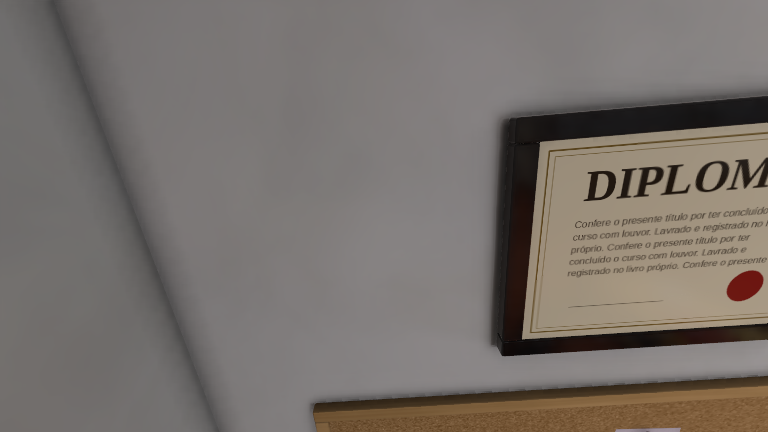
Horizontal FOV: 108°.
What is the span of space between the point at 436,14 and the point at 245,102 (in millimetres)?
194

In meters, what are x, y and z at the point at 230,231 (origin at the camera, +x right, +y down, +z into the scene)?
(-0.171, 0.017, 0.316)

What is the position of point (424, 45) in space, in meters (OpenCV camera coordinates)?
(0.037, -0.155, 0.257)

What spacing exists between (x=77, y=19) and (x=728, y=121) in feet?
1.946

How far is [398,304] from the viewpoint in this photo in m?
0.347

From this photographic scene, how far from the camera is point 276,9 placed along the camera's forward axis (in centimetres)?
24.9

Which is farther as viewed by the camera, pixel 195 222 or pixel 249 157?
pixel 195 222

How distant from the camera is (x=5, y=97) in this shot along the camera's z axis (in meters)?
0.210

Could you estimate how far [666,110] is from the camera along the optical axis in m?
0.256

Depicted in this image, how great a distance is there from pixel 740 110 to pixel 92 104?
60.3cm

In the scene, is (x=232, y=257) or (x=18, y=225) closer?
(x=18, y=225)

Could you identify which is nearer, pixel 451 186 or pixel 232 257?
pixel 451 186

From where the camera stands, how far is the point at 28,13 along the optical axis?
228mm

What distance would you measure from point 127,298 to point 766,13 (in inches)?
25.92

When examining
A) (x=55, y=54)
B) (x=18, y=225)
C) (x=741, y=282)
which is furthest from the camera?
(x=741, y=282)

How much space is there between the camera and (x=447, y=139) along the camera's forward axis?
284mm

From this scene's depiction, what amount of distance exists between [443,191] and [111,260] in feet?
1.116

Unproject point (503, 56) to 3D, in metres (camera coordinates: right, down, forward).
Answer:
(0.110, -0.147, 0.260)

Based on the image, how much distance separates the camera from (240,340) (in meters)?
0.365

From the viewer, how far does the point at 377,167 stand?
293 mm

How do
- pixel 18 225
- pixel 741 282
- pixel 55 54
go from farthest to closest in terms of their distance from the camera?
pixel 741 282, pixel 55 54, pixel 18 225

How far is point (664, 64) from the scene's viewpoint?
0.262 meters

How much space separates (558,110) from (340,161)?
220 millimetres
